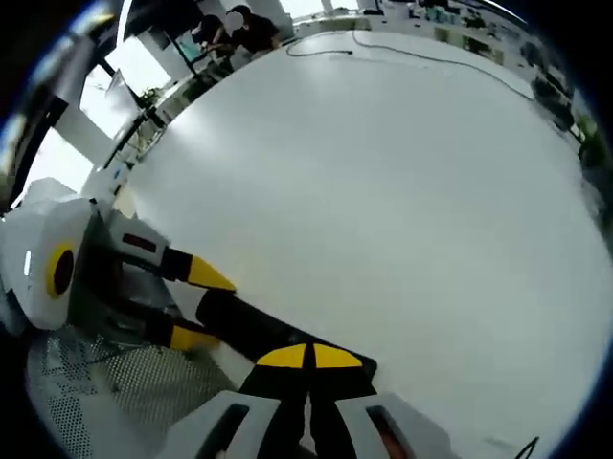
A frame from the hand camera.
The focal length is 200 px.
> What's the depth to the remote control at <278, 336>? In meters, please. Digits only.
0.132
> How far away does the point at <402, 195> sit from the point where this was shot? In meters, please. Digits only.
0.154
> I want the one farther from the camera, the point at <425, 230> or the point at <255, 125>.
point at <255, 125>
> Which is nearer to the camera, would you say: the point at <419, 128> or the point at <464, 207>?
point at <464, 207>
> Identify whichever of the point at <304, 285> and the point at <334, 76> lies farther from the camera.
point at <334, 76>
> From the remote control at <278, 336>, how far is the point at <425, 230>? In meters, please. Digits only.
0.135
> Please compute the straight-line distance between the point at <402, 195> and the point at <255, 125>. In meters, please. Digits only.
0.242
